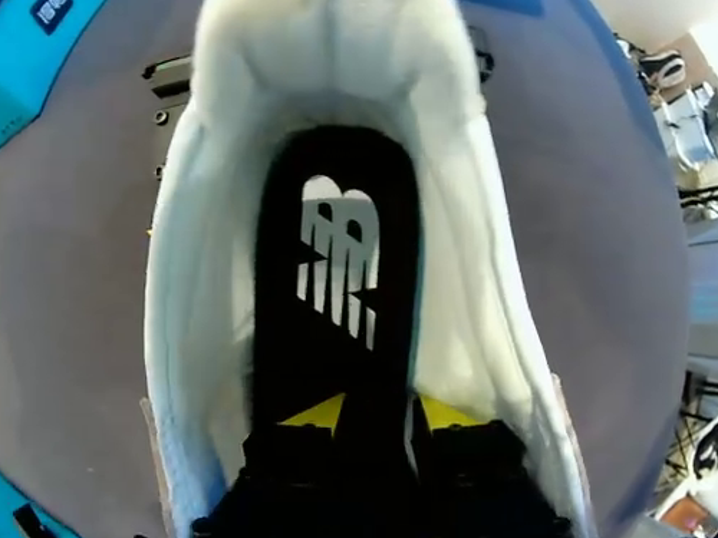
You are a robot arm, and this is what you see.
If you stretched a string from pixel (140, 185) straight to pixel (533, 174), how long would it be (cm)? Return JSON.
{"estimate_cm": 23.3}
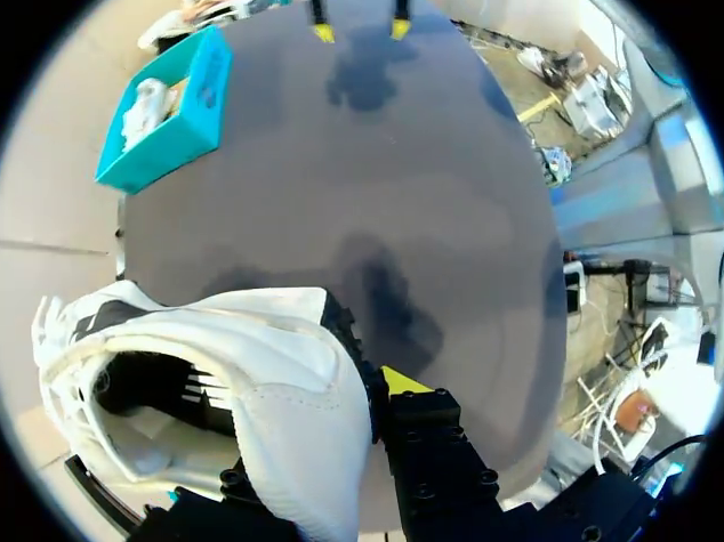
If you stretched a string from pixel (217, 204) straight to pixel (491, 199), how long would it be (cm)? Return JSON.
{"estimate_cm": 49.3}
